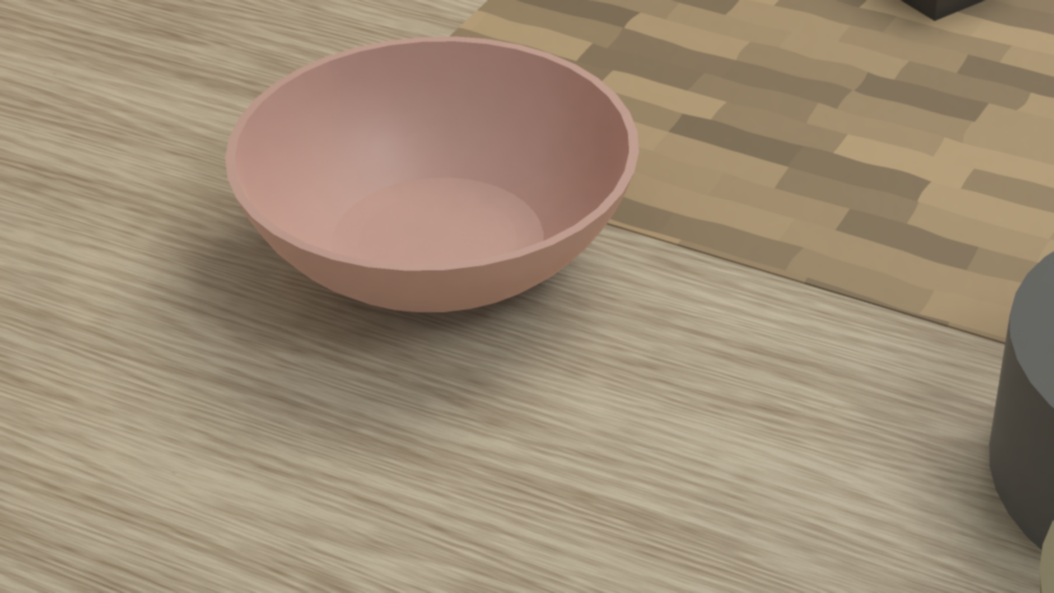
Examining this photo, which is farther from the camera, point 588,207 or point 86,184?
point 86,184

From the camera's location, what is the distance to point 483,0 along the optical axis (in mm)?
817

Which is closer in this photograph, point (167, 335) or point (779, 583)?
point (779, 583)

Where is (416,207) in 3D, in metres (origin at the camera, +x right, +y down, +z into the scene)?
(-0.037, -0.030, 0.703)

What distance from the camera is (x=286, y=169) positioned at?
69.2 centimetres

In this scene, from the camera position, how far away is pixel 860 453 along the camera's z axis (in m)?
0.613

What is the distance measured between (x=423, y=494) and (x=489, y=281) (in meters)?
0.067

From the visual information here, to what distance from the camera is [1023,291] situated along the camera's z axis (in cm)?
59.2

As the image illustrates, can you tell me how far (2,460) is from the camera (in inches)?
24.26

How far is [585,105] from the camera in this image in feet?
2.283

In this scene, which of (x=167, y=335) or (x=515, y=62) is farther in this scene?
(x=515, y=62)

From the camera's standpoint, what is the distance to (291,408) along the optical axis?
632 mm

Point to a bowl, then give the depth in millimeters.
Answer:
(432, 170), 716 millimeters

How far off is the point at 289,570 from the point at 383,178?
0.575 ft

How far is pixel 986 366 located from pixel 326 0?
0.310m

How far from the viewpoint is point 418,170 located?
715 millimetres

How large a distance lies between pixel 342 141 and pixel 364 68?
2.5cm

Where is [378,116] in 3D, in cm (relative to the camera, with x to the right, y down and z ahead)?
(-5.0, -6.1, 71.5)
